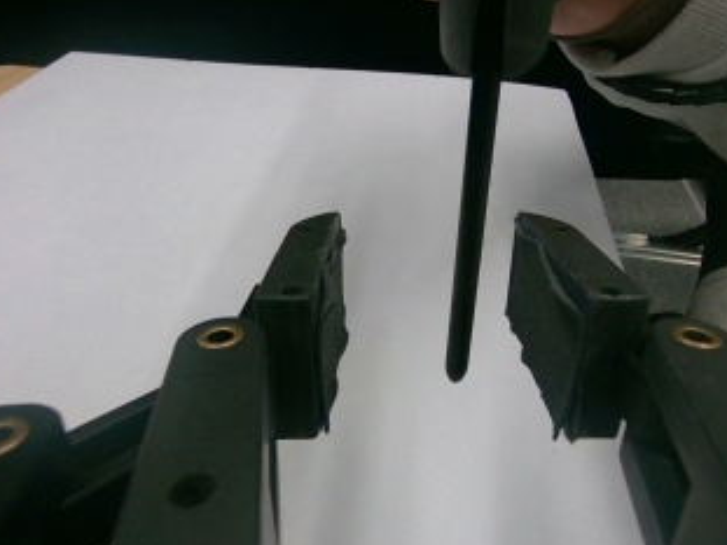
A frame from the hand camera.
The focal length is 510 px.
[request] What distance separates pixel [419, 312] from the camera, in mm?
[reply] About 264 mm.
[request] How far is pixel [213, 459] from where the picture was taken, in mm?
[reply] About 55 mm.
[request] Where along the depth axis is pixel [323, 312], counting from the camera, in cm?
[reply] About 8.8 cm.
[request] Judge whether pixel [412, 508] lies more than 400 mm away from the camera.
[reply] No.
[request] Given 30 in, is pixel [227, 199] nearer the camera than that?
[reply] Yes.
